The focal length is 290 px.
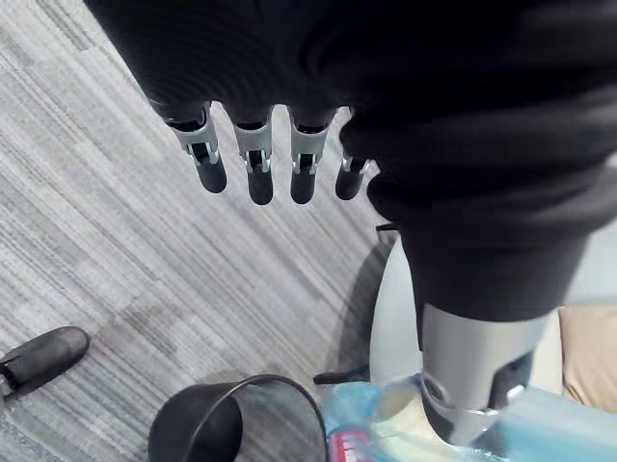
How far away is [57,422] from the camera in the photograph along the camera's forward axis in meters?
0.431

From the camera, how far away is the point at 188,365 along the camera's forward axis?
55.3cm

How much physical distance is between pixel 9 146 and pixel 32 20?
274 mm

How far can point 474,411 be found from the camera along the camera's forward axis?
0.337 feet

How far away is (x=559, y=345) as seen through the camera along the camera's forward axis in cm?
68.7

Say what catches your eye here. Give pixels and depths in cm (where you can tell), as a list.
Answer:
- bag (386,435)
- bin (236,423): 55.3 cm

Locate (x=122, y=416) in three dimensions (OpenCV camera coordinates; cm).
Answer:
(-31.8, 29.0, 47.7)

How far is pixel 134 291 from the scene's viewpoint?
530 millimetres

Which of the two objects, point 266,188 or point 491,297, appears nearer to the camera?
point 491,297

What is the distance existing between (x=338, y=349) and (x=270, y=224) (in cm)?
38.1

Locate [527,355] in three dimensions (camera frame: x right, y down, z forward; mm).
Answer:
(62, 34, 86)

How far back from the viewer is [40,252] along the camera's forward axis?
466mm

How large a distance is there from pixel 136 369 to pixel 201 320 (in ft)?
0.429

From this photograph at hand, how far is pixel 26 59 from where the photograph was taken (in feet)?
1.691

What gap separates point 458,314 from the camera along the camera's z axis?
0.078 metres

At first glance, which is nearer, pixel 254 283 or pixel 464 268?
pixel 464 268

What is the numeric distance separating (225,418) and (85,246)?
396 millimetres

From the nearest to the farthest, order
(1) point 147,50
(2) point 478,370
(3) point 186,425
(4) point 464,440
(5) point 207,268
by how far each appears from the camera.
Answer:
1. (1) point 147,50
2. (2) point 478,370
3. (4) point 464,440
4. (3) point 186,425
5. (5) point 207,268
